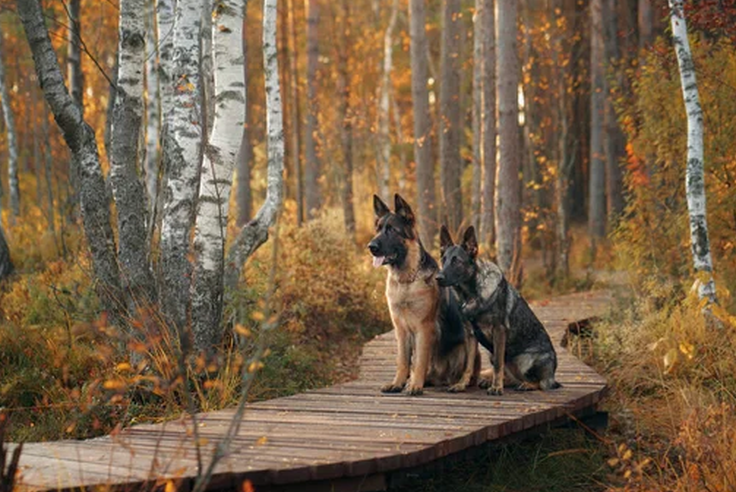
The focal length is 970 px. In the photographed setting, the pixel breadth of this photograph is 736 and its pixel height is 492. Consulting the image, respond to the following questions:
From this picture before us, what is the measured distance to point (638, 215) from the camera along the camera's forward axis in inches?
504

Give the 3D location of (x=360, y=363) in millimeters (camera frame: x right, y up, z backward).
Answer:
(-67, -1087, -8942)

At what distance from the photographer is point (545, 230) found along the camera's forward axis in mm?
16304

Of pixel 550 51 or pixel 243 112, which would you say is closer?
pixel 243 112

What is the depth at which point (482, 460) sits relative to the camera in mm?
7033

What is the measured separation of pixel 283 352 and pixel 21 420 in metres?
2.54

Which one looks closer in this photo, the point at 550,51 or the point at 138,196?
the point at 138,196

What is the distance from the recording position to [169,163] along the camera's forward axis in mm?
7612

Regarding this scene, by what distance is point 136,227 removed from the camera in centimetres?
799

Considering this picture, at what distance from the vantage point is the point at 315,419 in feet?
21.2

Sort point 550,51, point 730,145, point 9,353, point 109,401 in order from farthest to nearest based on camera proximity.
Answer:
point 550,51
point 730,145
point 9,353
point 109,401

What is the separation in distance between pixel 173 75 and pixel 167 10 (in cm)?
286

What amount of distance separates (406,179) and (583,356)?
2448cm

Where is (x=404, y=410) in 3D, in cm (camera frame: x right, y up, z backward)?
(25, -113, -664)

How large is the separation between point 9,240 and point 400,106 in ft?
83.1

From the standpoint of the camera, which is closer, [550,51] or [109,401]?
[109,401]

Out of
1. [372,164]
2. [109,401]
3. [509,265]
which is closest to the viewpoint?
[109,401]

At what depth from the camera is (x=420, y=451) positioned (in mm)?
5444

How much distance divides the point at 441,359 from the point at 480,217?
385 inches

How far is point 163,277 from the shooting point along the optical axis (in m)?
7.48

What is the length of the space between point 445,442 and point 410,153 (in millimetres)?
29495

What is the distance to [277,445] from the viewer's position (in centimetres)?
559

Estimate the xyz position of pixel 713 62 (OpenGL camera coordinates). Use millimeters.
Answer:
(4188, 2227, -11709)
